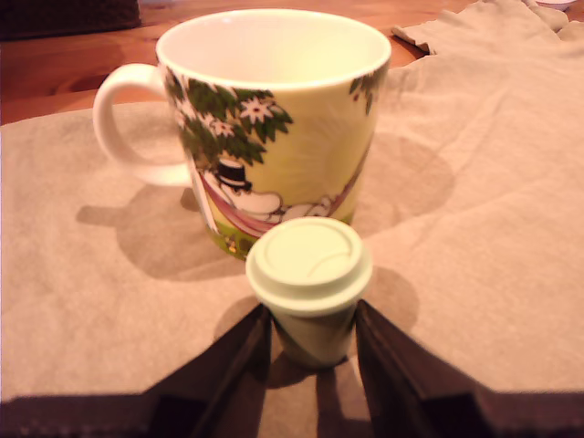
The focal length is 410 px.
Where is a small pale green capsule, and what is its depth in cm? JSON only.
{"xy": [310, 283], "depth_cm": 10.3}
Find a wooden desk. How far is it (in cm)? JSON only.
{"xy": [73, 73], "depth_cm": 32.2}
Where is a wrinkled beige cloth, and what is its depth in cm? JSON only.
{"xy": [475, 229], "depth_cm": 18.8}
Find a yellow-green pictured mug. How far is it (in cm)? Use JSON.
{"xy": [273, 119], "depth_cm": 12.1}
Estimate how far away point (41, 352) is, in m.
0.14
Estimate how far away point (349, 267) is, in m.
0.11
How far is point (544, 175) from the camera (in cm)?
22.2
